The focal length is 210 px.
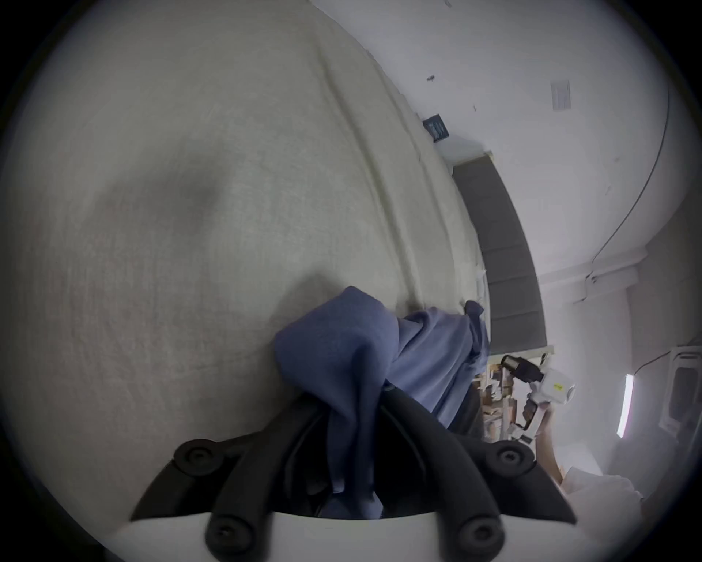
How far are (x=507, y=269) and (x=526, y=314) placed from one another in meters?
0.24

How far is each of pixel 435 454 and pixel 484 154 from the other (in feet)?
4.89

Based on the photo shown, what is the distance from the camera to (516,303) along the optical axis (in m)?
0.77

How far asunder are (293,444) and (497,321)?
1.06 metres

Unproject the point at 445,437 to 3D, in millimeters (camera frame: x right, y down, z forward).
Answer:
(33, 54, 54)

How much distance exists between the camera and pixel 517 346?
2.460 ft

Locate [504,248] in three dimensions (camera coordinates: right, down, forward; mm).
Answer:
(750, -164, 839)

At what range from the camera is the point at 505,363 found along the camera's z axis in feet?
1.12

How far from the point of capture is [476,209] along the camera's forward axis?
949mm

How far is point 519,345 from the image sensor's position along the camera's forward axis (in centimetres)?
74.4

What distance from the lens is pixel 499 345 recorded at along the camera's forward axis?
0.80m

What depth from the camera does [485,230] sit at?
906mm

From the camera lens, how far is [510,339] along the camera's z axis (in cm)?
77.5

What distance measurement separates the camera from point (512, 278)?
806 mm

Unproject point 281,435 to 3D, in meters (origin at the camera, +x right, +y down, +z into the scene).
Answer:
(-0.024, 0.052, 0.055)
